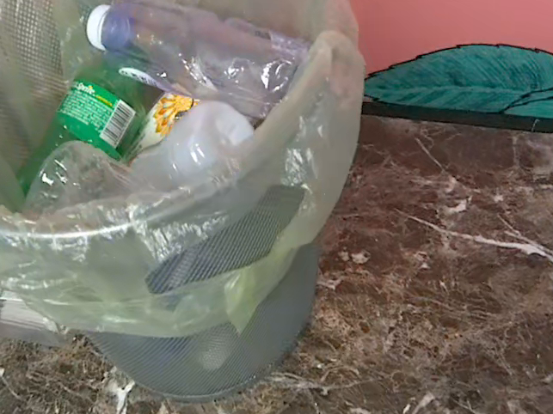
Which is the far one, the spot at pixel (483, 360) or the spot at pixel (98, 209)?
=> spot at pixel (483, 360)
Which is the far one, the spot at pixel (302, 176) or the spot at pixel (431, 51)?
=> spot at pixel (431, 51)
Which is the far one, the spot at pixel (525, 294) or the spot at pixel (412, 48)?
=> spot at pixel (412, 48)
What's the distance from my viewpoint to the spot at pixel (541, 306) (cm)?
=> 51.9
